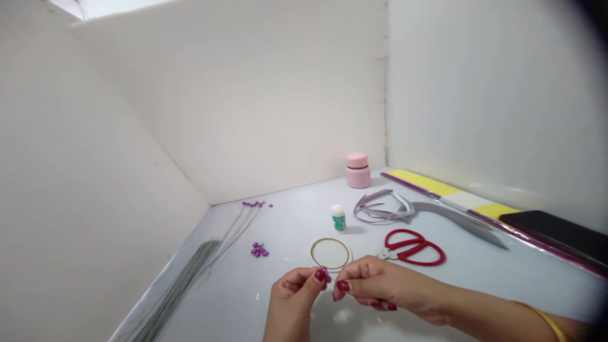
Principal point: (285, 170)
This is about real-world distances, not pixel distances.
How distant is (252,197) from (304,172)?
58.0 centimetres

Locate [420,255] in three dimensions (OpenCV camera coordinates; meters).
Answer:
(0.261, 0.219, 0.287)

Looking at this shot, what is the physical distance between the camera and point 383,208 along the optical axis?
0.433 m

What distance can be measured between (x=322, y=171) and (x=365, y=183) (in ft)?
1.861

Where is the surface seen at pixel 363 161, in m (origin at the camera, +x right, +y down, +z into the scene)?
(0.264, -0.046, 0.502)

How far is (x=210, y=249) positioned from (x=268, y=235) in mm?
166

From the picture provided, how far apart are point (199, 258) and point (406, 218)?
552 millimetres

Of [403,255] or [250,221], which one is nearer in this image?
[403,255]

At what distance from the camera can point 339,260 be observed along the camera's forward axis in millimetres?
309

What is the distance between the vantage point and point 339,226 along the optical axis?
0.358 meters

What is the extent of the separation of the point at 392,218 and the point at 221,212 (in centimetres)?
55.9

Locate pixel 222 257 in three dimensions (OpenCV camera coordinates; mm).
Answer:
(-162, 293, 375)

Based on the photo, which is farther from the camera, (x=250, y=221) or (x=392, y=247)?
(x=250, y=221)

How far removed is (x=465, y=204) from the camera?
37.7 cm

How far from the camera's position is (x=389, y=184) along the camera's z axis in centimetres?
53.6

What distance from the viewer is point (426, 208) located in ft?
1.286

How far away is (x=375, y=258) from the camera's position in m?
0.207

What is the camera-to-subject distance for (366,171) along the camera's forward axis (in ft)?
1.706

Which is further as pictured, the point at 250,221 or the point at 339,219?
the point at 250,221

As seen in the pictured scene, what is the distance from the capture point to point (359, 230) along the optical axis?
371 millimetres

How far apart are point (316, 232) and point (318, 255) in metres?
0.073
